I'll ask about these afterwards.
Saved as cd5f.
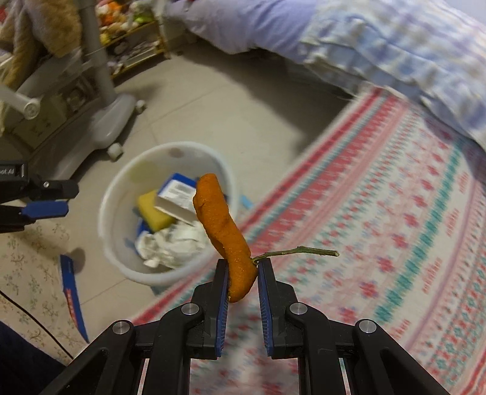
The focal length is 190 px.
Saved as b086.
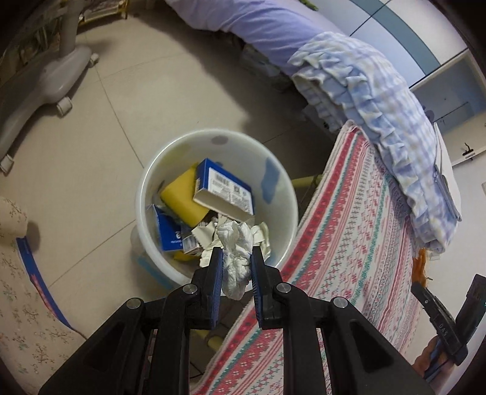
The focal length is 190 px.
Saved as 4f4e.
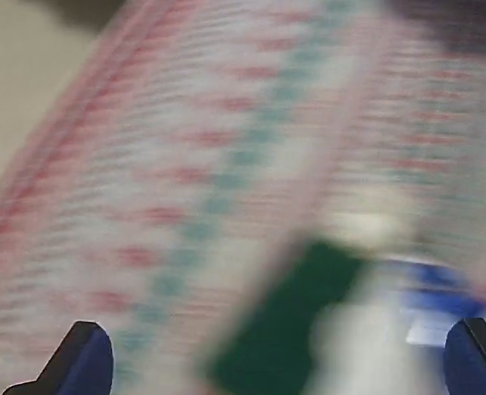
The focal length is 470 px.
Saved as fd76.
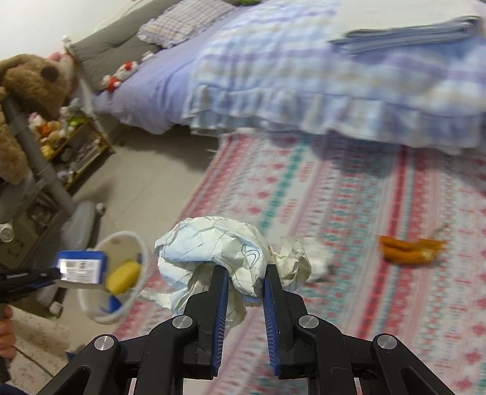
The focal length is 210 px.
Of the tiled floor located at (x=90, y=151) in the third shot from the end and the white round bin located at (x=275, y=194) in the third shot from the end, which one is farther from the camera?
the tiled floor
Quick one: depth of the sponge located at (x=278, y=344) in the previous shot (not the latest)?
20.7 cm
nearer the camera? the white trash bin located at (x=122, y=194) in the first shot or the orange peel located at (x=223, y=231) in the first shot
the orange peel
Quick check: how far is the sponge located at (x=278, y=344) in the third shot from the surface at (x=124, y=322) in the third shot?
9.0 cm
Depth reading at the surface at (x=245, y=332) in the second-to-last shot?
21.4 cm
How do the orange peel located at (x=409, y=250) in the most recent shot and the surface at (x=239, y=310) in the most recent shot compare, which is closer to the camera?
the surface at (x=239, y=310) in the most recent shot
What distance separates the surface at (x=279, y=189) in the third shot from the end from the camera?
24.2 cm
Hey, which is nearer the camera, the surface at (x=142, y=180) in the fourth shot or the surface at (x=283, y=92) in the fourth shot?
the surface at (x=283, y=92) in the fourth shot
